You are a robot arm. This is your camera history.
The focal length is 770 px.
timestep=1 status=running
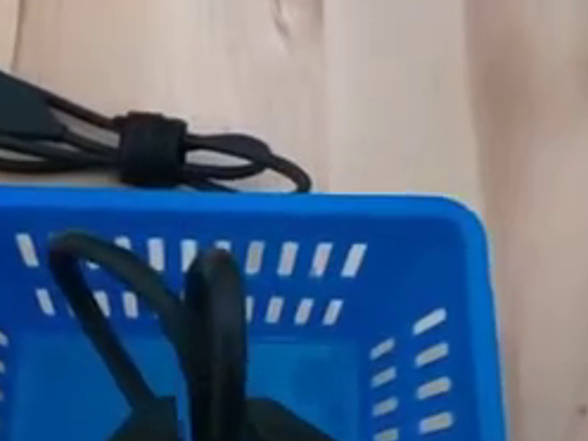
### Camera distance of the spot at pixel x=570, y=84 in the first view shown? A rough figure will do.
That's 24 centimeters.

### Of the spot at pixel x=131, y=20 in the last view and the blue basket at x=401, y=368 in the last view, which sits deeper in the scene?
The spot at pixel x=131, y=20 in the last view is the more distant one.

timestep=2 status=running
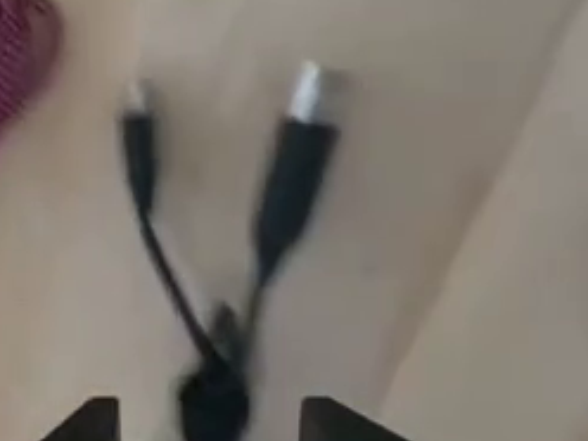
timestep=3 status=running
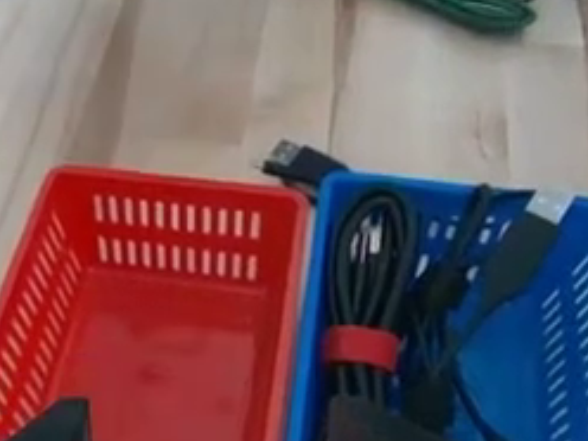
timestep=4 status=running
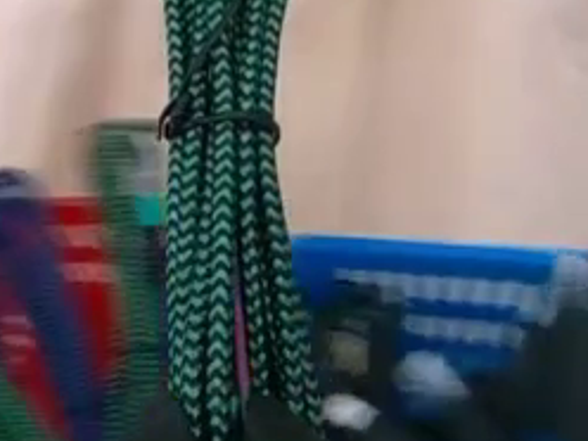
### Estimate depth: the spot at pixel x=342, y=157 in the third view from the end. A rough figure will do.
It's 19 centimeters away.

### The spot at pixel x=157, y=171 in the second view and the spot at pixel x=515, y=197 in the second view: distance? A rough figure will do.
Just about 9 centimeters.

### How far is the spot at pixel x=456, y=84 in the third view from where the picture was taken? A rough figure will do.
About 47 centimeters.

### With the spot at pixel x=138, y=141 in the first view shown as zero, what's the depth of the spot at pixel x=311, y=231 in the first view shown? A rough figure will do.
I'd say -5 centimeters.

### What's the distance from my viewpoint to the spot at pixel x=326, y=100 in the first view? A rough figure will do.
23 centimeters, roughly.

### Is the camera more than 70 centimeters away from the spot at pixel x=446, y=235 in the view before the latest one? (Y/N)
N.

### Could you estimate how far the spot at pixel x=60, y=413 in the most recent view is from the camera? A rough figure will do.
About 23 centimeters.

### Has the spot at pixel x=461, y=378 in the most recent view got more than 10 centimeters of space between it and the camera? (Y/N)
Y.

